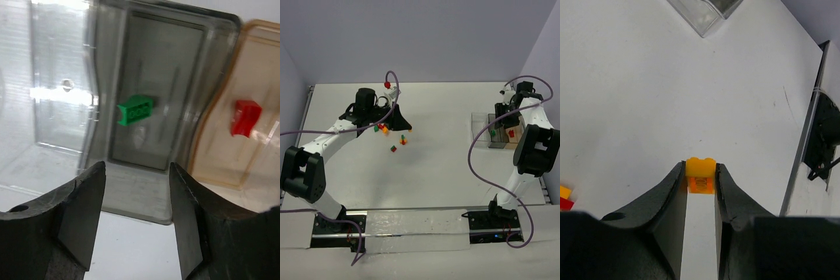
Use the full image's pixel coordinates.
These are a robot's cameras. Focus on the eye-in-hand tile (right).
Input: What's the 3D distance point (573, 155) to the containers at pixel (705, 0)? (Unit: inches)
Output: 11.4
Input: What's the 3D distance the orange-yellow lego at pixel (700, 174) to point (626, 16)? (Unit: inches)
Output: 12.7
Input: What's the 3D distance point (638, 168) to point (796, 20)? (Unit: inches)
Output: 21.2
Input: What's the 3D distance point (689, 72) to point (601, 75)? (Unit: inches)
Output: 5.2
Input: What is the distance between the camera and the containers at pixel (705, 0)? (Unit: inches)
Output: 15.3
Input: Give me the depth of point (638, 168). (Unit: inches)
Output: 12.8
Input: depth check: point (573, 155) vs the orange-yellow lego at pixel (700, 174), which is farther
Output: point (573, 155)
